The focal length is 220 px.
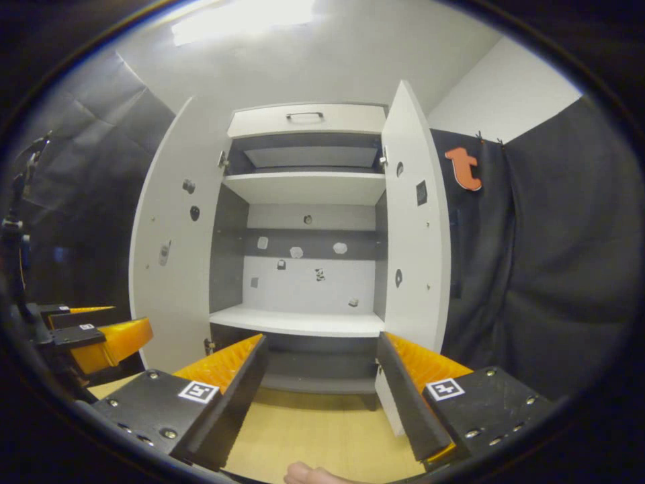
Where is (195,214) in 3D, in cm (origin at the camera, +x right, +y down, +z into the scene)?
(-29.8, -7.6, 43.7)

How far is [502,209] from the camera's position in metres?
0.685

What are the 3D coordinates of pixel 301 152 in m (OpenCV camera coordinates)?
(-0.068, -0.327, 0.639)

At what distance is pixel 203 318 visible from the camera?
1.497 ft

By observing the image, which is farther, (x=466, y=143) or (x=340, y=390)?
(x=466, y=143)

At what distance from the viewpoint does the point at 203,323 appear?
1.487ft

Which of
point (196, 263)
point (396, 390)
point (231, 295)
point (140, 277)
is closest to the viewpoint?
point (396, 390)

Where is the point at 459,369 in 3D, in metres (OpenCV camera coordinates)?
(0.079, 0.082, 0.083)

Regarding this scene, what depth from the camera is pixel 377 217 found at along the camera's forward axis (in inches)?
28.67

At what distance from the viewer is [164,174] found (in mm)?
315

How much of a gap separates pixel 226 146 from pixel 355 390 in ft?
2.925

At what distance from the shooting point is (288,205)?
0.764 meters

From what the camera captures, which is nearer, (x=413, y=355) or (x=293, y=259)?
(x=413, y=355)

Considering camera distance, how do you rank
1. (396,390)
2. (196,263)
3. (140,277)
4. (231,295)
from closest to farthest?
(396,390) → (140,277) → (196,263) → (231,295)

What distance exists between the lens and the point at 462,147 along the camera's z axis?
2.436 feet

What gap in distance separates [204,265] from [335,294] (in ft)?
1.500

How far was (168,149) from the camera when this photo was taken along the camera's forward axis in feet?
1.020

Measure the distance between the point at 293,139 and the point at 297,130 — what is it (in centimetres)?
5.0

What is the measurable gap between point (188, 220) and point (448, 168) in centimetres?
93.7

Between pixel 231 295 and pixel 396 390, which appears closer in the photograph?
pixel 396 390

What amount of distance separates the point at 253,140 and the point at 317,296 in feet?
2.061

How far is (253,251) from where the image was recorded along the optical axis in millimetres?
759

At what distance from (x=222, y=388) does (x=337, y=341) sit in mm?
762
